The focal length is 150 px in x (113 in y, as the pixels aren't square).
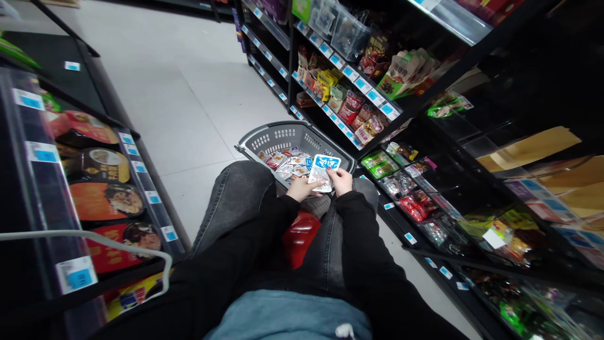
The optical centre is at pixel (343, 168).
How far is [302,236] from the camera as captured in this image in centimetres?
44.9

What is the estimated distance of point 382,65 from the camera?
51.3 cm

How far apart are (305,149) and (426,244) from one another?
1.09 m

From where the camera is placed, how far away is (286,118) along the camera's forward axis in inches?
48.16

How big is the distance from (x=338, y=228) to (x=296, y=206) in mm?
128

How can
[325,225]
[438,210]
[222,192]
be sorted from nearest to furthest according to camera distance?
[222,192]
[325,225]
[438,210]

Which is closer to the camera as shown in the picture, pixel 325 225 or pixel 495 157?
pixel 325 225

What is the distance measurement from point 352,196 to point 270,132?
616 mm

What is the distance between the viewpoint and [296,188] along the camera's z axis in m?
0.36

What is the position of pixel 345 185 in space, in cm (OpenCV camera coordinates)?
(0.6, 5.6, 37.5)

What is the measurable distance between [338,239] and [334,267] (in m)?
0.07

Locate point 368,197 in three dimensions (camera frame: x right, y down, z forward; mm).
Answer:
(72, 103, 416)

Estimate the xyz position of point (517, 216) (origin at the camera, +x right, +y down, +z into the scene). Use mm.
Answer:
(703, 253, 608)

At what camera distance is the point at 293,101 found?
1086 millimetres

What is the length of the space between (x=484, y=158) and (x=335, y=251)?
0.57 m

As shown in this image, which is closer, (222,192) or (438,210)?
(222,192)

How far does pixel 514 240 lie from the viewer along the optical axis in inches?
22.88

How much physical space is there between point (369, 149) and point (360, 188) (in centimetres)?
40.1

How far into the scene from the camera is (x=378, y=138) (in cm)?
66.9

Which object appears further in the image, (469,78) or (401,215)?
(401,215)

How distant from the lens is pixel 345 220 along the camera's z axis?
14.04 inches

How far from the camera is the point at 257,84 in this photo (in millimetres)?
1244

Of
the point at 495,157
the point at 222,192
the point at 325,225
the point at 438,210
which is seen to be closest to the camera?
the point at 222,192
